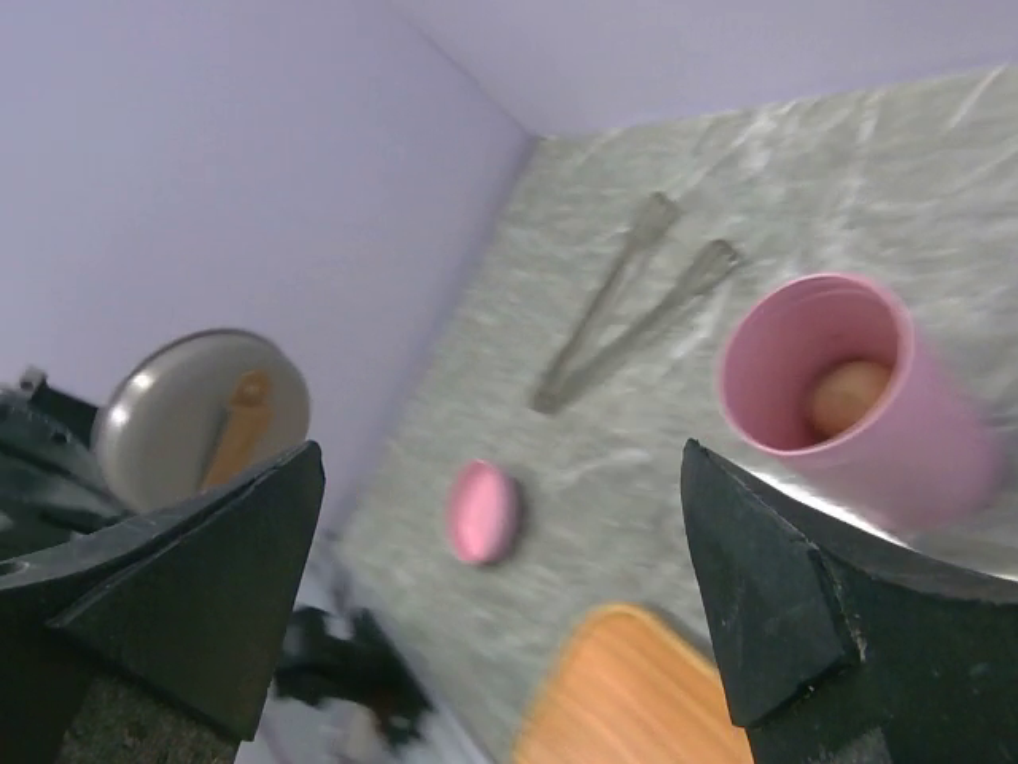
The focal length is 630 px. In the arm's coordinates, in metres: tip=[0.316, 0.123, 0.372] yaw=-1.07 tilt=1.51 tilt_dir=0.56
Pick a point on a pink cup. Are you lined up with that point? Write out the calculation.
Pink cup: pixel (920, 462)
Spot straight below the gripper: (948, 670)
Error right in the image ≈ 0.041 m (as if seen from straight overhead; perspective puts the point's pixel left of the landing spot)
Error up in the image ≈ 0.087 m
Image right, in the arm's axes = (cos(yaw), sin(yaw)) = (cos(-1.07), sin(-1.07)) = (0.480, -0.877)
Image up, in the arm's axes = (-sin(yaw), cos(yaw)) = (0.877, 0.480)
Move = error right * image right + error up * image up = 0.041 * (0.480, -0.877) + 0.087 * (0.877, 0.480) = (0.096, 0.006) m
New position = tip + move = (0.316, 0.123) + (0.096, 0.006) = (0.412, 0.129) m
Length of the move = sqrt(0.096^2 + 0.006^2) = 0.096 m
Lined up (within 0.02 m)? 0.096 >= 0.02, so no
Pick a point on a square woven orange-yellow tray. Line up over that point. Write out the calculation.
Square woven orange-yellow tray: pixel (630, 696)
Spot straight below the gripper: (948, 670)
Error right in the image ≈ -0.219 m
Error up in the image ≈ 0.007 m (as if seen from straight overhead; perspective puts the point's pixel below the landing spot)
Image right, in the arm's axes = (cos(yaw), sin(yaw)) = (cos(-1.07), sin(-1.07)) = (0.480, -0.877)
Image up, in the arm's axes = (-sin(yaw), cos(yaw)) = (0.877, 0.480)
Move = error right * image right + error up * image up = -0.219 * (0.480, -0.877) + 0.007 * (0.877, 0.480) = (-0.099, 0.195) m
New position = tip + move = (0.316, 0.123) + (-0.099, 0.195) = (0.217, 0.318) m
Length of the move = sqrt((-0.099)^2 + 0.195^2) = 0.219 m
Already lined up (within 0.02 m)? 0.219 >= 0.02, so no
